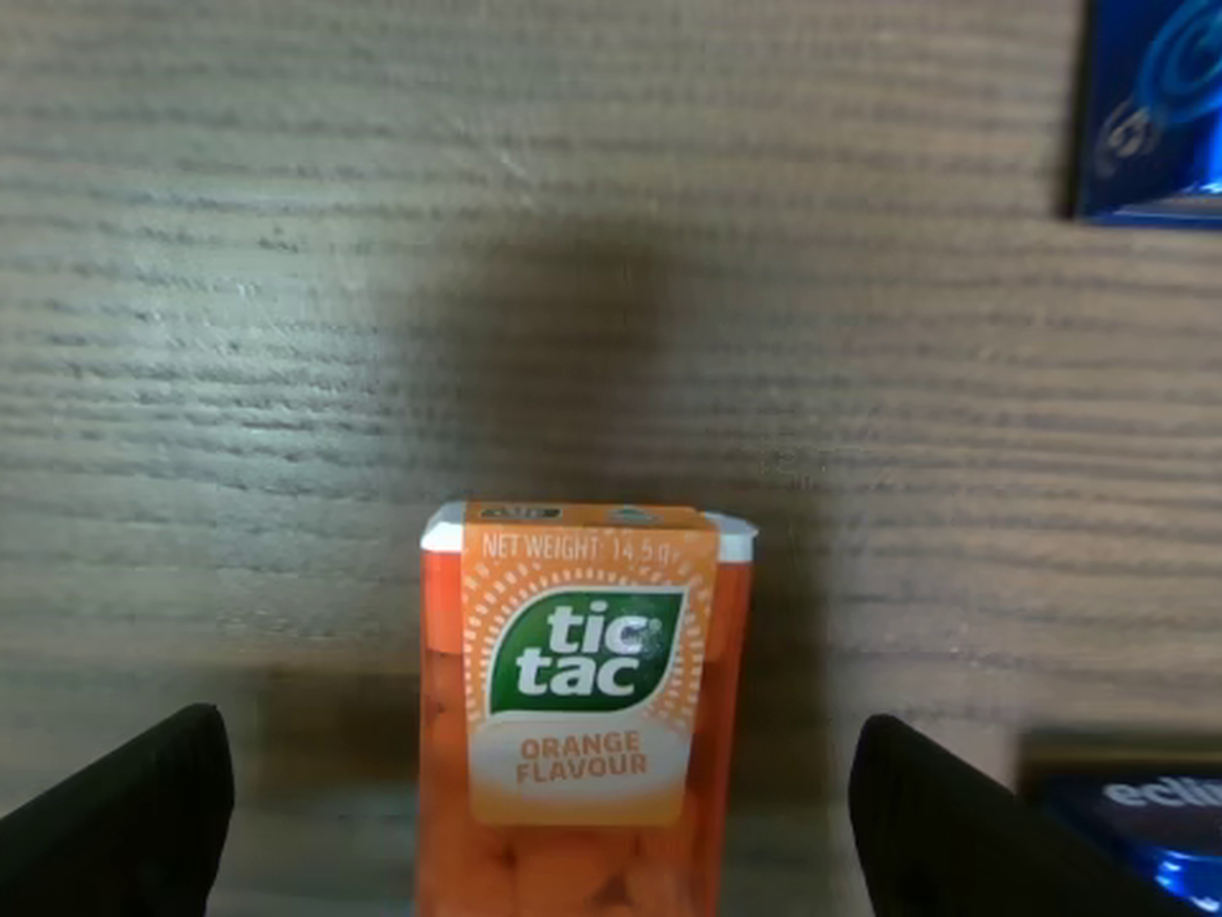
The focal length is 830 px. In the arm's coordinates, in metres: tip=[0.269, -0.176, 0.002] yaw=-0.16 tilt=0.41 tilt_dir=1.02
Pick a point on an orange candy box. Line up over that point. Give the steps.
Orange candy box: at (591, 742)
Spot straight below the gripper: (526, 766)
Offset right in the picture ≈ 0.006 m
Offset up in the picture ≈ 0.008 m
Picture right, in the arm's axes = (cos(yaw), sin(yaw)) = (cos(-0.16), sin(-0.16)) = (0.987, -0.159)
Picture up, in the arm's axes = (-sin(yaw), cos(yaw)) = (0.159, 0.987)
Move = offset right × picture right + offset up × picture up = 0.006 × (0.987, -0.159) + 0.008 × (0.159, 0.987) = (0.007, 0.007) m
Target = tip + move = (0.269, -0.176) + (0.007, 0.007) = (0.276, -0.169) m
Distance to move = √(0.007² + 0.007²) = 0.010 m
Lined up already (within 0.02 m)? 0.010 < 0.02, so yes
